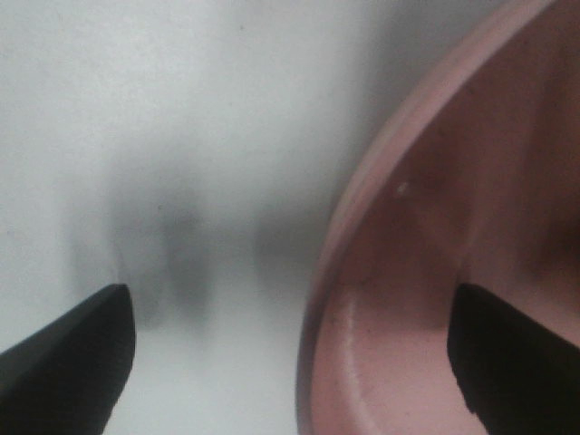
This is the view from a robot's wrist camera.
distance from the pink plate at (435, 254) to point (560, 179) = 3.6 cm.
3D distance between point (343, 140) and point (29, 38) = 7.4 cm.
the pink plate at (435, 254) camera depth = 11.8 cm.
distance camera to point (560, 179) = 11.6 cm.
